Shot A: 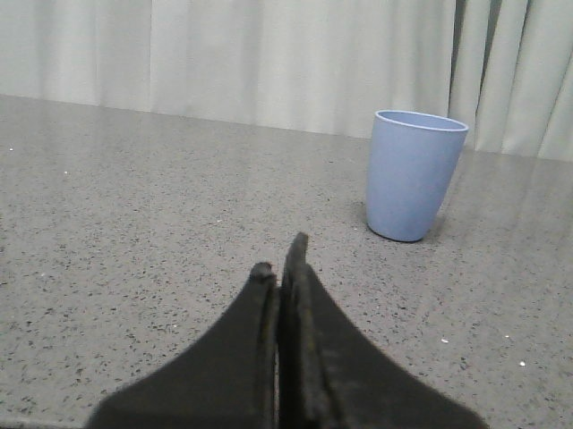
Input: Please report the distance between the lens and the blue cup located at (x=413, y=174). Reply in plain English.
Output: I'd estimate 0.360 m.
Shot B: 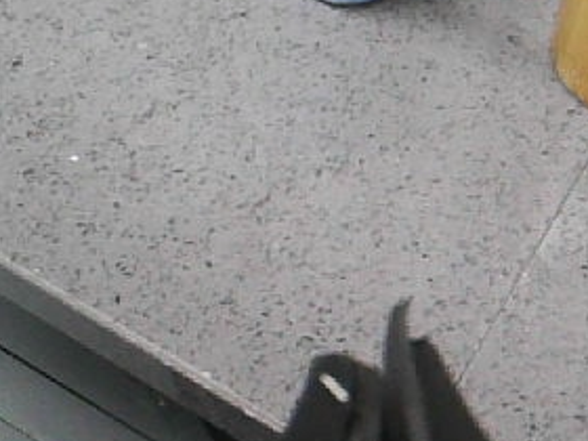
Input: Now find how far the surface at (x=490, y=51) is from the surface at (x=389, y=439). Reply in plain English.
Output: Somewhere around 0.365 m.
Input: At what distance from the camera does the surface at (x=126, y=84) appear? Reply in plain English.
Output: The surface at (x=126, y=84) sits about 0.440 m away.
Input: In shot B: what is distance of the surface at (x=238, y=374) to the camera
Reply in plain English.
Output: About 0.367 m.
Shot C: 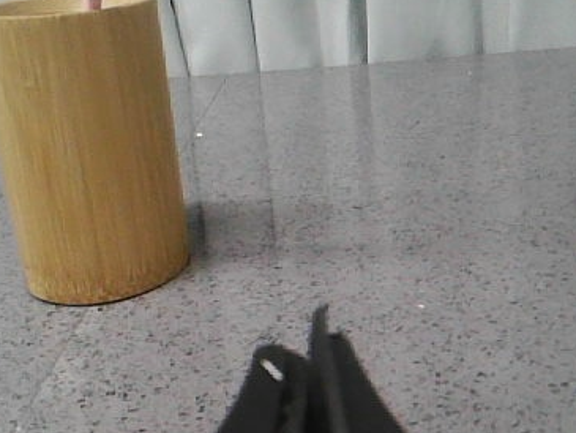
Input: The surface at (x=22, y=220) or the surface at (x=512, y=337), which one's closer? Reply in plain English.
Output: The surface at (x=512, y=337) is closer to the camera.
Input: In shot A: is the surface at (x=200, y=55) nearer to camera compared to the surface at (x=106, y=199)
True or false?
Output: False.
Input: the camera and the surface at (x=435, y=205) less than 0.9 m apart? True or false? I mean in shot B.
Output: True.
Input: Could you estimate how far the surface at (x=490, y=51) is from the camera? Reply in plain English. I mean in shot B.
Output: Looks like 0.441 m.
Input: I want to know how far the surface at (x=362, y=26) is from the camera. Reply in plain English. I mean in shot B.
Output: Around 0.452 m.
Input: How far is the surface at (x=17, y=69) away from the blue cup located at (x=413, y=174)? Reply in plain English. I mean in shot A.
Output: Roughly 0.698 m in a straight line.
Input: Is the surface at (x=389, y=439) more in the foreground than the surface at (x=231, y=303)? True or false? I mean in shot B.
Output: True.
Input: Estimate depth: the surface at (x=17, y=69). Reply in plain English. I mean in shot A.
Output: It's 0.739 m away.
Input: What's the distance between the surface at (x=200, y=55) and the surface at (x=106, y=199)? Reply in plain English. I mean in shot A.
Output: 0.406 m or so.
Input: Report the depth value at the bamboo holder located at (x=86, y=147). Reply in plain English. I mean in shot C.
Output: It's 0.326 m away.
